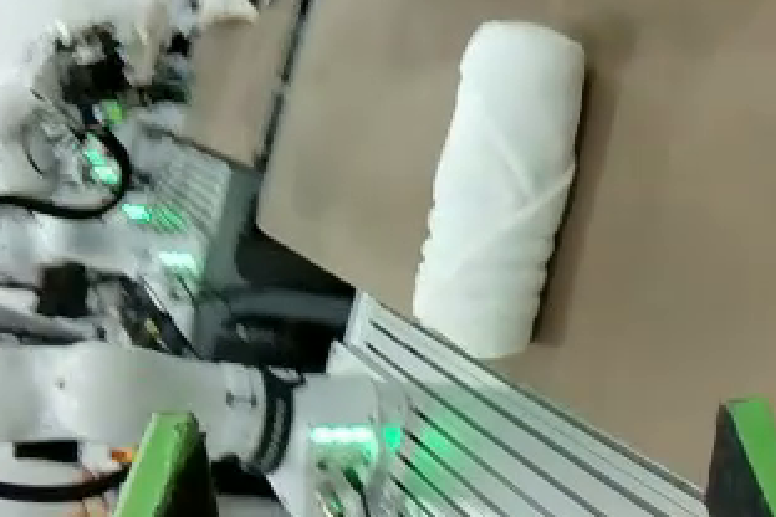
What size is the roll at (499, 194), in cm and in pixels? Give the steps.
Real size ~ 21.1 cm
Edge pixels: (464, 348), (538, 26)
Size in pixels = sqrt((538 - 464)**2 + (348 - 26)**2) = 330 px
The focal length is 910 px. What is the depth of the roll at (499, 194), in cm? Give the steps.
Depth = focal length * real size / size in pixels = 910 * 21.1 / 330 = 58.2 cm
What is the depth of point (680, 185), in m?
0.513
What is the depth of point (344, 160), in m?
0.978
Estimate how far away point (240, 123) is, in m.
2.206
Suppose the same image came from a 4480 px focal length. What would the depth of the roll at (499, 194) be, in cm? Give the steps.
Depth = focal length * real size / size in pixels = 4480 * 21.1 / 330 = 286.4 cm
